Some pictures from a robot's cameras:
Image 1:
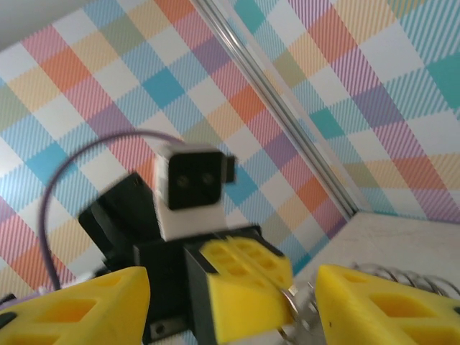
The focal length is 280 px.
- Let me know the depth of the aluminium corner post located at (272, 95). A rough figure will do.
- 0.85 metres.
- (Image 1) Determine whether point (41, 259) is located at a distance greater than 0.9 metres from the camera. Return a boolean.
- False
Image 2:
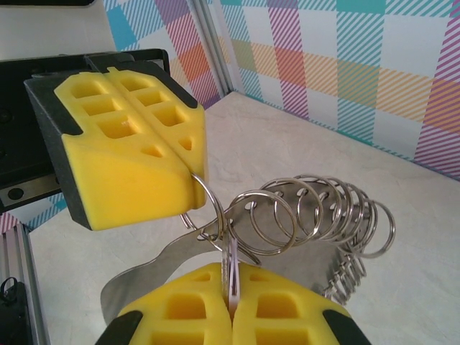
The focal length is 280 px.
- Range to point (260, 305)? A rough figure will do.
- 0.07 metres.
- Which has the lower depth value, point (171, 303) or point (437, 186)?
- Point (171, 303).
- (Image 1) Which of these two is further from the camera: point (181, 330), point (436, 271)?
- Point (436, 271).
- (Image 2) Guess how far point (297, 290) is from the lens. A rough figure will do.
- 0.07 metres.
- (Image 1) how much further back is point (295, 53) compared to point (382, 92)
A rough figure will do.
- 0.12 metres.
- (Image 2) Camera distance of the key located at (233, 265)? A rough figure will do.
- 0.08 metres.
